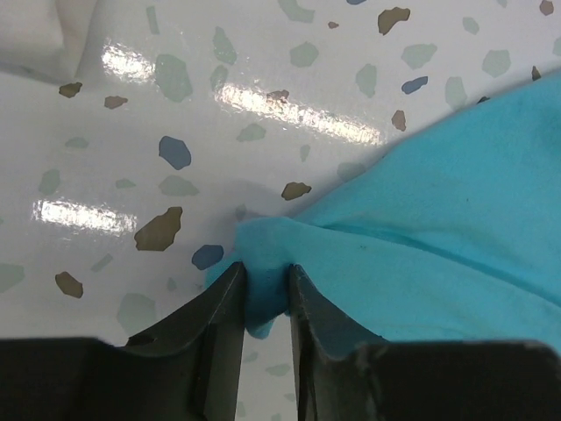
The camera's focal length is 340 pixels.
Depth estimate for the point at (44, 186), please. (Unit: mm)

139 millimetres.

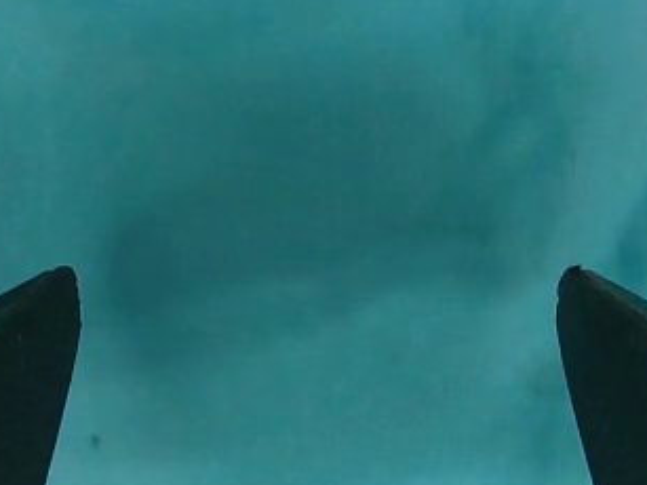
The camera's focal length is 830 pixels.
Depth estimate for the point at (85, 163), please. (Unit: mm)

158 millimetres.

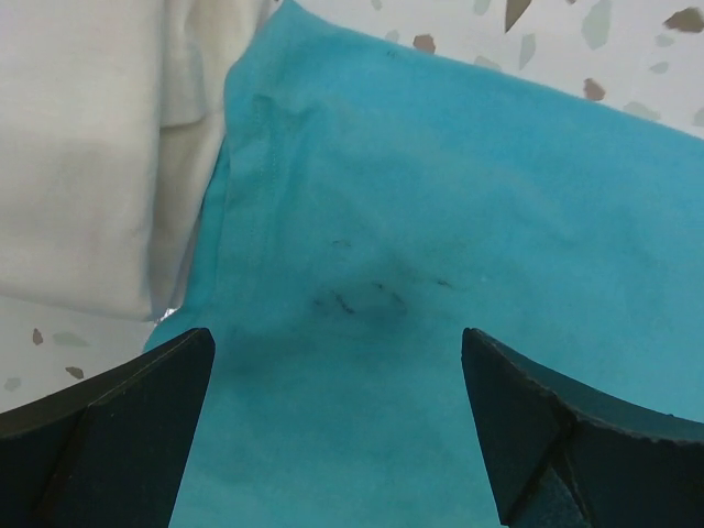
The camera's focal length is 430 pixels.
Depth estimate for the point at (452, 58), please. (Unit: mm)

182 millimetres.

